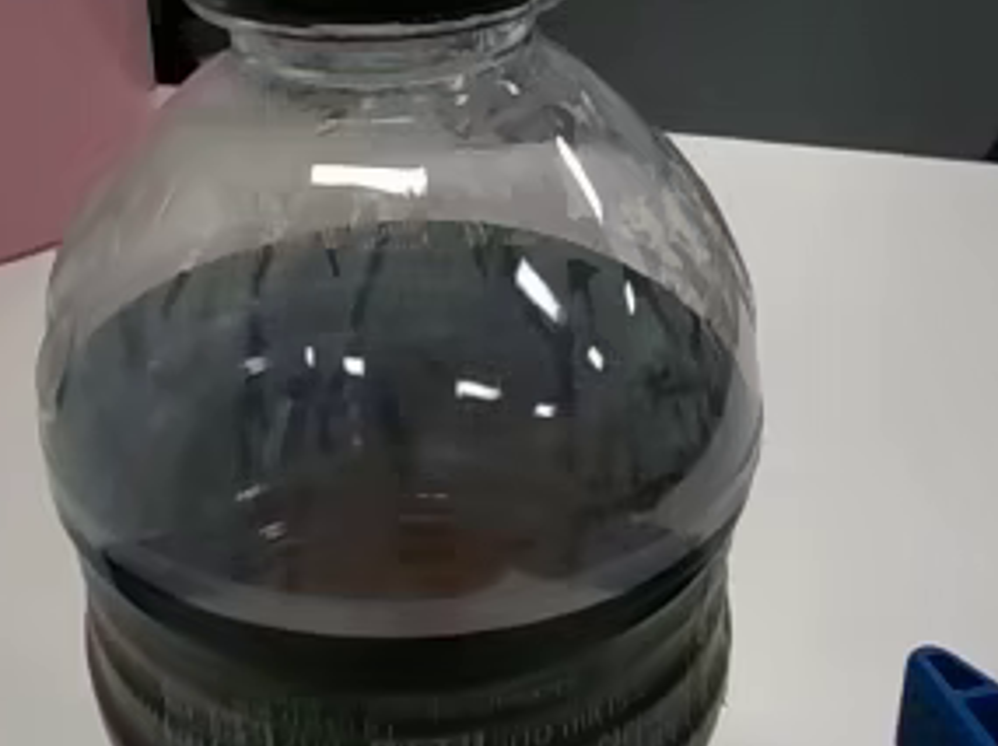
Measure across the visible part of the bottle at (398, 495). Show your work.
Actual size ≈ 6.1 cm
Edges: (54, 495), (747, 495)
Apparent size = 747 - 54 = 693 px
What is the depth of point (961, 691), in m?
0.138
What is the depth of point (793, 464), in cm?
31.6
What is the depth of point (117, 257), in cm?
11.7
